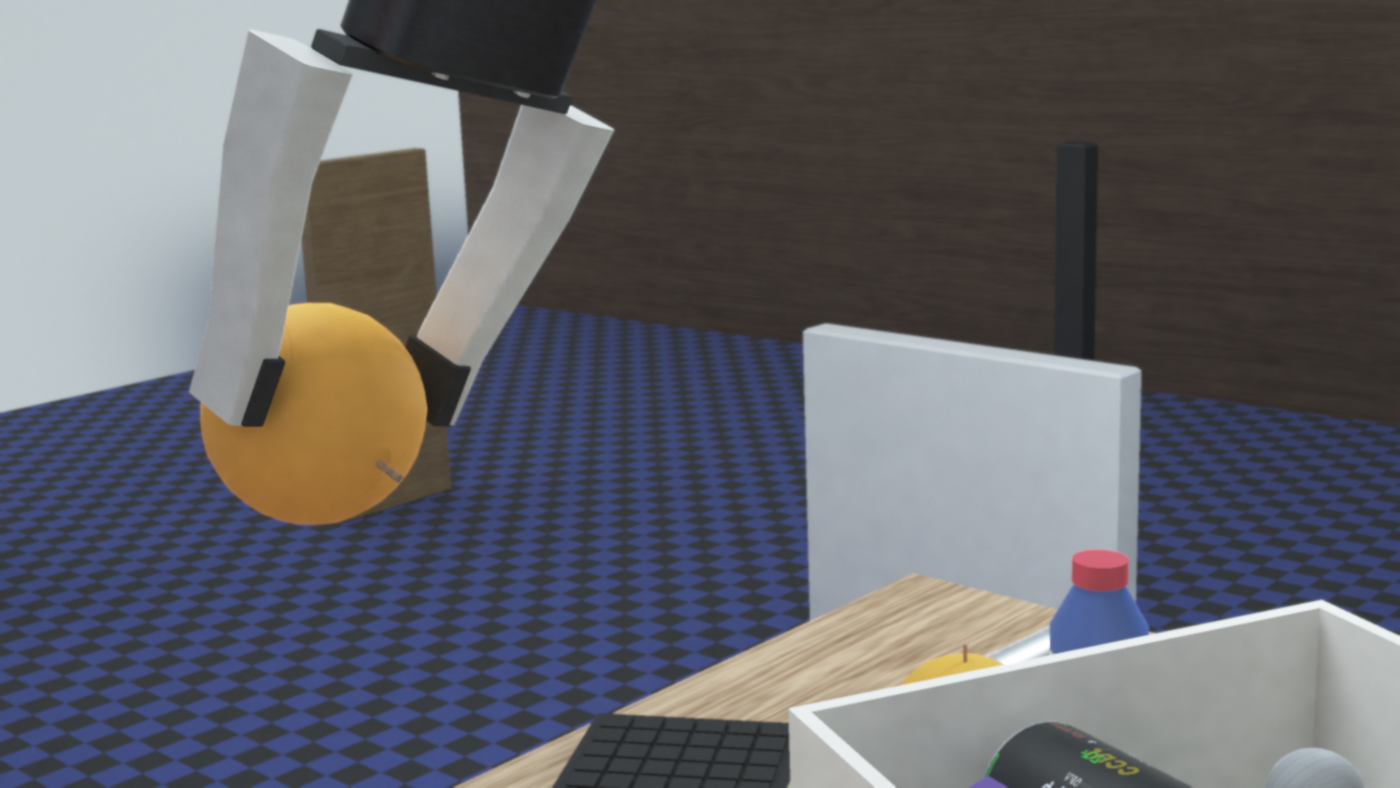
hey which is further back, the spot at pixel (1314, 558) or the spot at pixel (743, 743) Of the pair the spot at pixel (1314, 558) and the spot at pixel (743, 743), the one farther out is the spot at pixel (1314, 558).
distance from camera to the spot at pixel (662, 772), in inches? The camera sees the spot at pixel (662, 772) at a depth of 38.1 in.
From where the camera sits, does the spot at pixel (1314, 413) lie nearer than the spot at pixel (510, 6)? no
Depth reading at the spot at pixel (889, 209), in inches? The distance from the camera to the spot at pixel (889, 209) is 199.3 in.
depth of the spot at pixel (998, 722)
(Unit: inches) The spot at pixel (998, 722) has a depth from the camera of 32.8 in.
